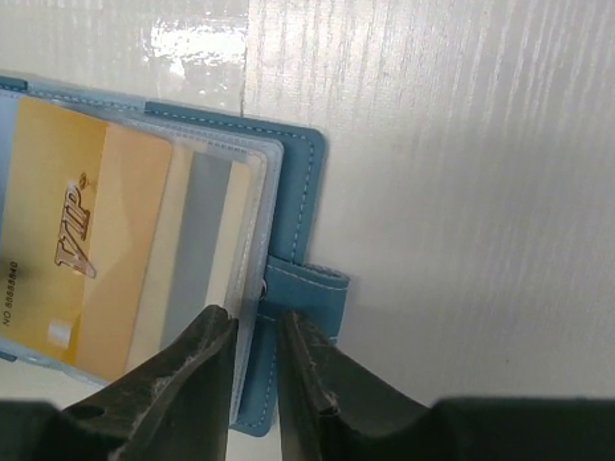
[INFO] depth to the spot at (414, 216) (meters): 0.156
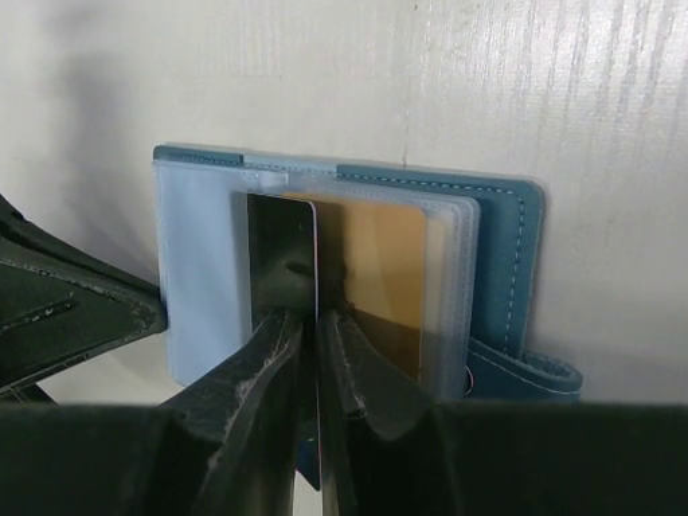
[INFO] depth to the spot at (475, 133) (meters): 0.131
